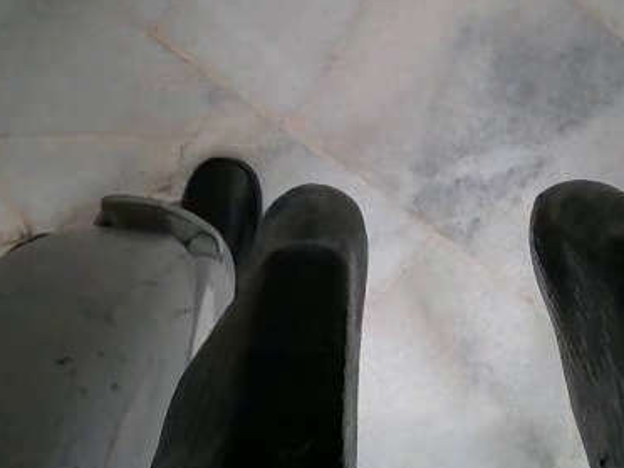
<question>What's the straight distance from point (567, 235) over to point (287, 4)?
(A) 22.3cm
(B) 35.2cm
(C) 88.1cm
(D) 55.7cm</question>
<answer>D</answer>
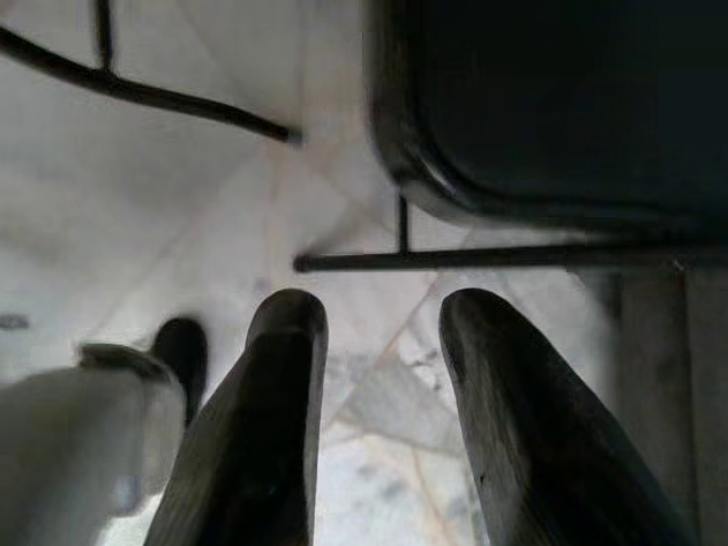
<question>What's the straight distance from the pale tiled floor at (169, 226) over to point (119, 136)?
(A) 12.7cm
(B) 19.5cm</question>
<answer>A</answer>
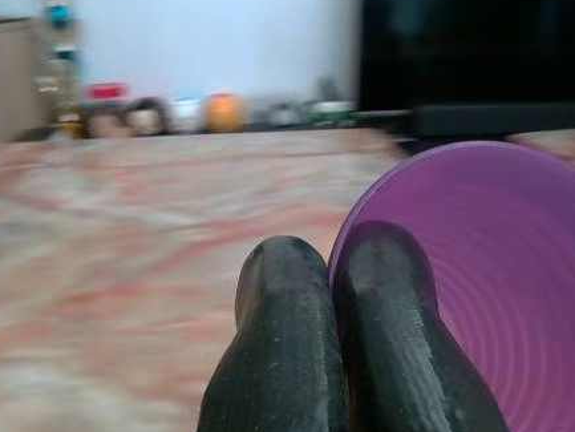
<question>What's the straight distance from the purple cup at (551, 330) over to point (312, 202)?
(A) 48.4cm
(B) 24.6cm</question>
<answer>A</answer>
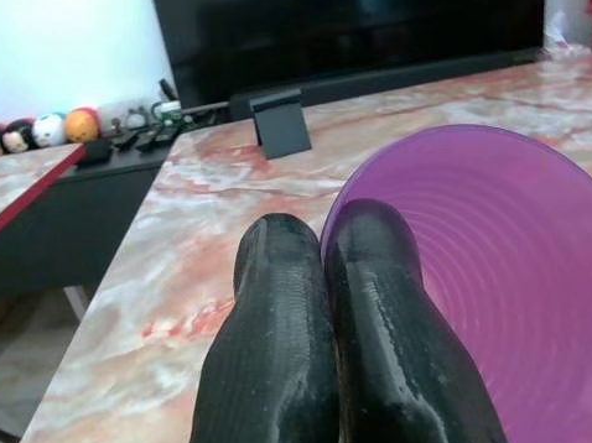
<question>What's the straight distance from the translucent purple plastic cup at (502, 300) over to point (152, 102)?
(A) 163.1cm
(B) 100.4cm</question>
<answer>A</answer>
